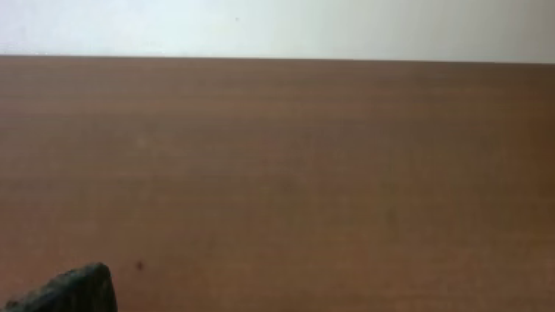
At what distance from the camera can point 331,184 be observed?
39.9cm

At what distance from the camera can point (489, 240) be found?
0.336 metres

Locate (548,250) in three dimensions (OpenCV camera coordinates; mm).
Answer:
(194, 69, 324)

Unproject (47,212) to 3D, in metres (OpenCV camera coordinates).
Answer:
(-0.168, 0.041, 0.389)

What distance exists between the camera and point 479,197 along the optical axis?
14.75 inches

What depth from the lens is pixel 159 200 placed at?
0.393m

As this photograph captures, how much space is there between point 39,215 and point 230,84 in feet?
0.807

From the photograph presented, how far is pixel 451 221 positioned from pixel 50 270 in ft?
0.914

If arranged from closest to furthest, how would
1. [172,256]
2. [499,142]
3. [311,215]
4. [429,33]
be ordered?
1. [172,256]
2. [311,215]
3. [499,142]
4. [429,33]

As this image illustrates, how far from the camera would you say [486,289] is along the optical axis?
0.986ft

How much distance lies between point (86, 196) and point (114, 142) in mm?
79

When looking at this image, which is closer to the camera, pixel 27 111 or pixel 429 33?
pixel 27 111

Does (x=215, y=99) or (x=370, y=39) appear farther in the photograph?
(x=370, y=39)

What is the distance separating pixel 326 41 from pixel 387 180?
265 mm

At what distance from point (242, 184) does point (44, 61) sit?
36.8cm

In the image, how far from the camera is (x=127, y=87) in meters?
0.563

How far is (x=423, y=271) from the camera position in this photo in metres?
0.317

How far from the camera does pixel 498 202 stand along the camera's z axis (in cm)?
36.8

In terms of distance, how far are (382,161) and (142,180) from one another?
204mm

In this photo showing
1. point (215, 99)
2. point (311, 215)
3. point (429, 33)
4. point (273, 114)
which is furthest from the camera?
point (429, 33)

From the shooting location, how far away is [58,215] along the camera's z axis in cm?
38.5

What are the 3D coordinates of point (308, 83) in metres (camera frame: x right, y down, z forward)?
(0.038, -0.086, 0.558)

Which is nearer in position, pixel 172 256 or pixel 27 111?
pixel 172 256
